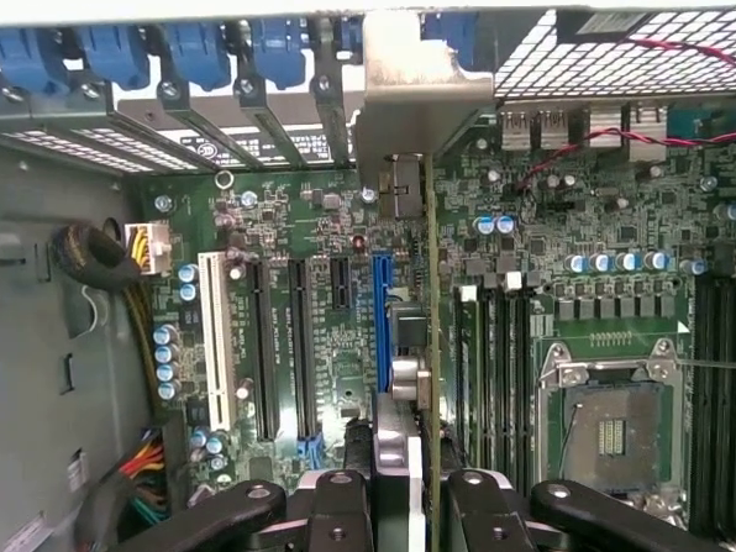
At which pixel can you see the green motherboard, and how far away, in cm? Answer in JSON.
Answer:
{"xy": [595, 234], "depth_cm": 24.2}

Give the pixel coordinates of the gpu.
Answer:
[409,358]

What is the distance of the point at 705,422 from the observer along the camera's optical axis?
0.25 meters

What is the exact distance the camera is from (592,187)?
24.1 cm

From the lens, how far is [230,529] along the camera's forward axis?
87 millimetres

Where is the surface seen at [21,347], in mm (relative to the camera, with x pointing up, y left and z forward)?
(-24, 116, 161)

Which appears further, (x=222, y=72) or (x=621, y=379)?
(x=621, y=379)

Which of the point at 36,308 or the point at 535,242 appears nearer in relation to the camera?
the point at 36,308

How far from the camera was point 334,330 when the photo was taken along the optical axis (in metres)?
0.24

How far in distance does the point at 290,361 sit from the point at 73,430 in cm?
9.6

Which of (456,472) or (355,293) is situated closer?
(456,472)

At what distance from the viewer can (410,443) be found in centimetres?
11.7

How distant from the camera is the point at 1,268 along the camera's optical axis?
154 millimetres

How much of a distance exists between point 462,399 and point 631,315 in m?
0.09

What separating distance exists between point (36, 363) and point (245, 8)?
146mm

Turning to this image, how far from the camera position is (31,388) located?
0.17 metres

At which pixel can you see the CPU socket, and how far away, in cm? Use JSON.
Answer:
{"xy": [608, 419], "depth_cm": 24.7}

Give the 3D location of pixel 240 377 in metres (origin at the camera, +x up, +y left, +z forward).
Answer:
(-0.051, 0.064, 0.242)

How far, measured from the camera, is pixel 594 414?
9.68 inches

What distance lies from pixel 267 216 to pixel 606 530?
0.19 m
